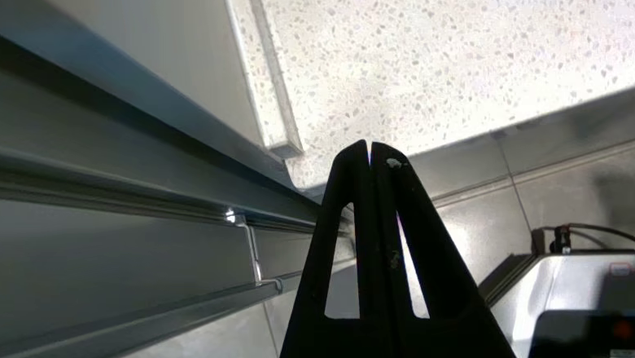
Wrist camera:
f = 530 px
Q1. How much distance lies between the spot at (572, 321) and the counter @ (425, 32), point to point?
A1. 74.5 centimetres.

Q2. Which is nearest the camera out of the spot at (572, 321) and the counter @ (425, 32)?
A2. The counter @ (425, 32).

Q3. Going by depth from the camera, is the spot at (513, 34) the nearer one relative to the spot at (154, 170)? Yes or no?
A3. No.

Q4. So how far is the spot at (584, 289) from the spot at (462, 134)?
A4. 70.6 centimetres.

